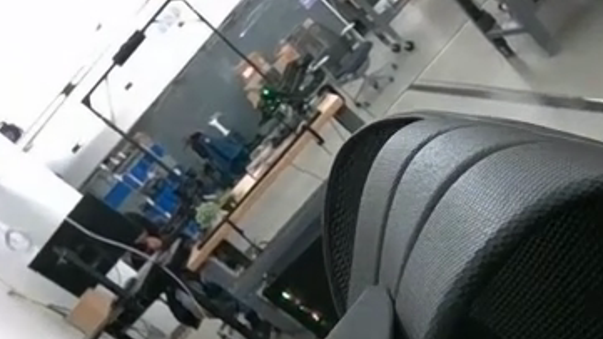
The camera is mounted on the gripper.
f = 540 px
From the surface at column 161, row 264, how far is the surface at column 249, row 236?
52 cm.
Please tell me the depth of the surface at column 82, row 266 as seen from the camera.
293 cm.
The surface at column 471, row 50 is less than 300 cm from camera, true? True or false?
False.
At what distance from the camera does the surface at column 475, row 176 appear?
9 cm.
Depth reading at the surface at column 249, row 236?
327 cm.
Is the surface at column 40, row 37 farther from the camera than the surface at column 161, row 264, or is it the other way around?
The surface at column 40, row 37.
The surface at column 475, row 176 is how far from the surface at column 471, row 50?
444 cm.
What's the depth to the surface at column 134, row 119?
430 cm.
